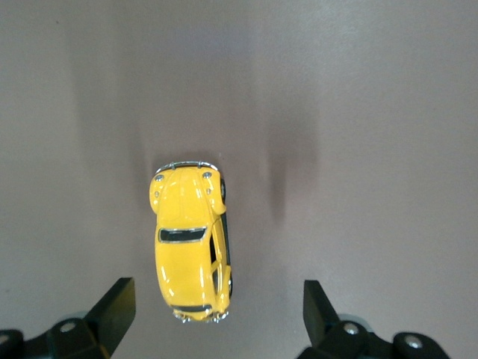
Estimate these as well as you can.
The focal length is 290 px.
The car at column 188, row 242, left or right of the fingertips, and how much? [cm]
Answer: left by 1.8
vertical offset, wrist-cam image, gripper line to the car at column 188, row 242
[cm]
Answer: up by 2.5
